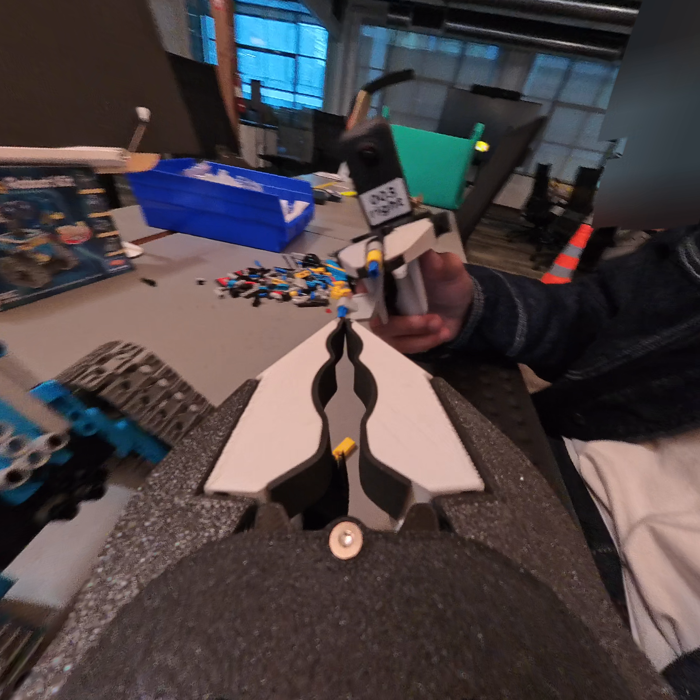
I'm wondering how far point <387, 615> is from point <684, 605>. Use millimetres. 281 millimetres
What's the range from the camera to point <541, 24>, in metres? 4.165 metres
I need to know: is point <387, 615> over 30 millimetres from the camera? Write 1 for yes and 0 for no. 1
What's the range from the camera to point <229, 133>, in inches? 56.5 inches
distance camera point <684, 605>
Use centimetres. 18.7 centimetres
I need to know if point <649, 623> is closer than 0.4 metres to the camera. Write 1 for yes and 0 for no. 1
